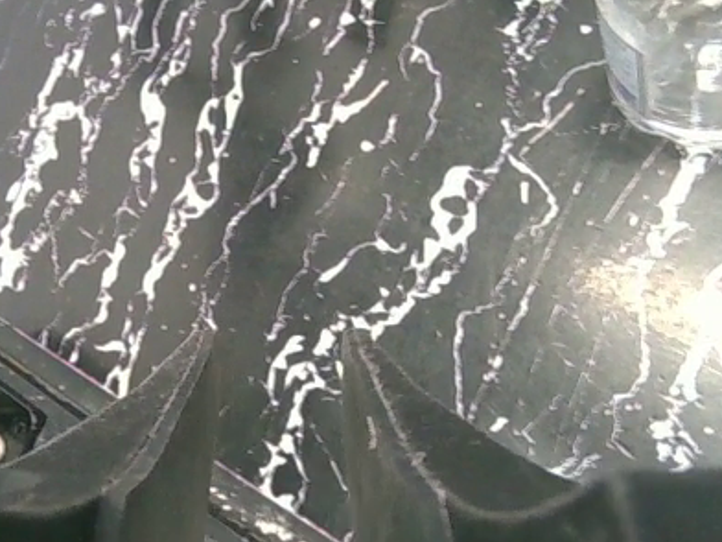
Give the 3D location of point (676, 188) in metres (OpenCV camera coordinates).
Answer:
(0.144, -0.038, 0.346)

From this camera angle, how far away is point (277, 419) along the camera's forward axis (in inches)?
15.51

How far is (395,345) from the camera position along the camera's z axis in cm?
37.9

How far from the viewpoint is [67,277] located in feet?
1.526

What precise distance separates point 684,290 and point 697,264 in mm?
13

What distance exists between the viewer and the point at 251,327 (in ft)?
1.346

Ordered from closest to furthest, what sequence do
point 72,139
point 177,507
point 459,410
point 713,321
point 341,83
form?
point 177,507 < point 713,321 < point 459,410 < point 341,83 < point 72,139

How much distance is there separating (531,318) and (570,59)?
13.3cm

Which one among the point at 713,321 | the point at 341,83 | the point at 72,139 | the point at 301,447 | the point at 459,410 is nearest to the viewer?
the point at 713,321

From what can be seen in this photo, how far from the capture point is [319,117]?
0.420 m

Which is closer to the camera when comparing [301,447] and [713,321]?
[713,321]

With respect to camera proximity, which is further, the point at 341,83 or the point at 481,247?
the point at 341,83

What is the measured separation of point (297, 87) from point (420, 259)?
133 millimetres

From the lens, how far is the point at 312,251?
0.405 metres

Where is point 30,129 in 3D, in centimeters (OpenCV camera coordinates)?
(-24.2, -10.3, 50.4)

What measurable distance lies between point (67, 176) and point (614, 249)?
0.351 m

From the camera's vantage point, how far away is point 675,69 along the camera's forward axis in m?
0.278

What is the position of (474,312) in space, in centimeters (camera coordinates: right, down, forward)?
(5.5, 2.0, 36.8)

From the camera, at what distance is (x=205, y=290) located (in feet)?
1.395

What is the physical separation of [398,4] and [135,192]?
0.201 metres

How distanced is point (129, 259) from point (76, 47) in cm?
17.4

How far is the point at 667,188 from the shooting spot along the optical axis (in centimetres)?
34.8

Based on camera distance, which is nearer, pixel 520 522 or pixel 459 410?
pixel 520 522
